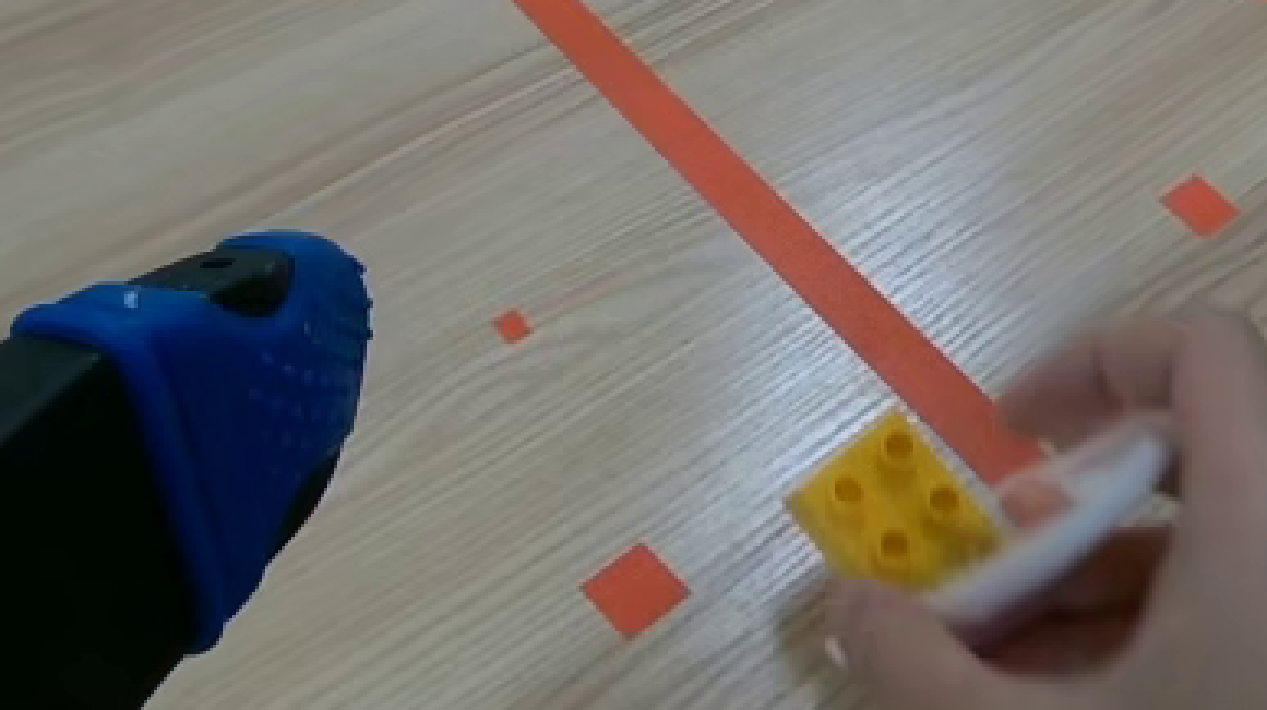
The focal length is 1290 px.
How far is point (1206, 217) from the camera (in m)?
0.410
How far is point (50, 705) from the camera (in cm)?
7.9
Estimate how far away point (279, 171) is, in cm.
41.0
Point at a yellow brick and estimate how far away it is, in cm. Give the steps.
Pixel: (885, 508)
Opposite edges: (836, 568), (952, 472)
Apparent span = √((952 − 836)² + (568 − 472)²) = 151 px
Actual span ≈ 3.4 cm
Distance = focal length × actual span ÷ apparent span = 1290 × 3.4 ÷ 151 = 29.0 cm
